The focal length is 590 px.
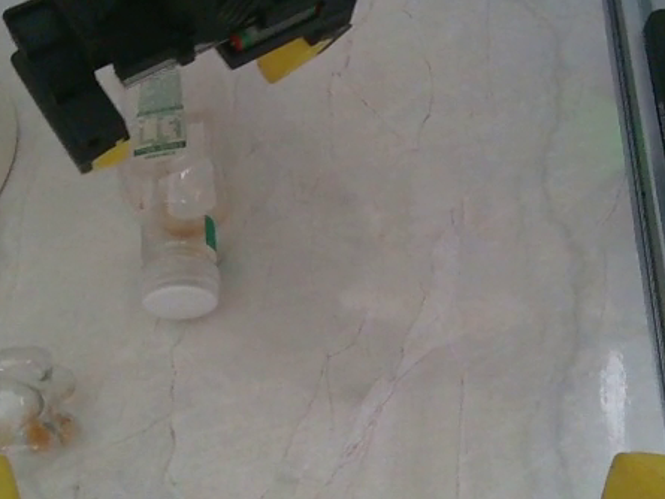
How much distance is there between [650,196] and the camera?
33.9 centimetres

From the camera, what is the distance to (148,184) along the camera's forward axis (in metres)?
0.317

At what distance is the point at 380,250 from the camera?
0.337m

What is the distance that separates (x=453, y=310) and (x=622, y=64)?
209mm

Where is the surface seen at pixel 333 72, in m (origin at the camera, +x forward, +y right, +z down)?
(0.409, 0.001, -0.122)

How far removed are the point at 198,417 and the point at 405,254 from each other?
143 mm

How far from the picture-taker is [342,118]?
388mm

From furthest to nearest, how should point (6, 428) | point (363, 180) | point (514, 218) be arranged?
point (363, 180)
point (514, 218)
point (6, 428)

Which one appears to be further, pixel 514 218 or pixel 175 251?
pixel 514 218

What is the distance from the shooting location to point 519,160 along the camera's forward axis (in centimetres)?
35.9

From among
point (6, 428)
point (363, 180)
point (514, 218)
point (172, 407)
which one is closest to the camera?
point (6, 428)

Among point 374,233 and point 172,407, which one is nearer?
point 172,407

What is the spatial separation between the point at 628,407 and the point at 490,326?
73 mm

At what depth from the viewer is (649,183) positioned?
34.2cm

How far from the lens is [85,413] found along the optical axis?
30.4 centimetres

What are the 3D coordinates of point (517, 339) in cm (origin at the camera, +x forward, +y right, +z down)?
(30.5, 9.5, 4.7)

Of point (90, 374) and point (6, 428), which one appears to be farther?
point (90, 374)

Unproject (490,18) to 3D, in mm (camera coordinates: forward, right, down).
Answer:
(421, 111, -162)

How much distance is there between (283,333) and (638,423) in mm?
179

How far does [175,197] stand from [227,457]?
13.8 cm

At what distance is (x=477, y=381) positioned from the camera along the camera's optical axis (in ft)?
0.970

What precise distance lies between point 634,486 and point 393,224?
0.263 m

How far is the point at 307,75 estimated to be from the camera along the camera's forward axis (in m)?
0.409
